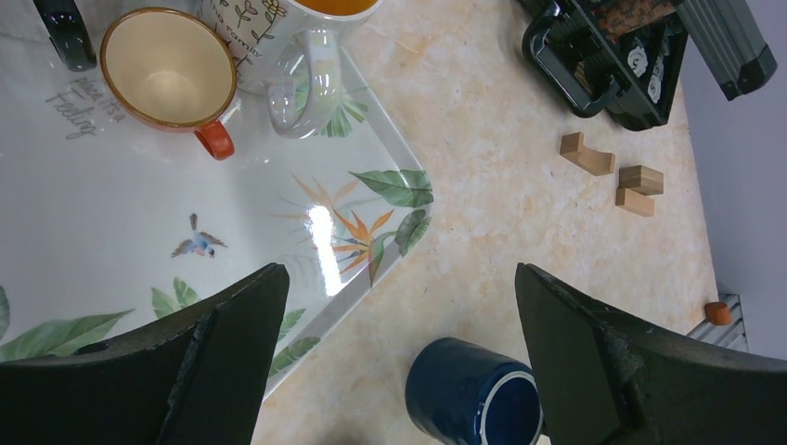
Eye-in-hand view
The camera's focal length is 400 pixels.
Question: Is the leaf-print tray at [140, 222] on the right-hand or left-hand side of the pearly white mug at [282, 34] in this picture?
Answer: left

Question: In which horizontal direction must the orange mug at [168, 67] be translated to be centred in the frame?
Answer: right

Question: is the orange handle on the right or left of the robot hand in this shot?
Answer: left

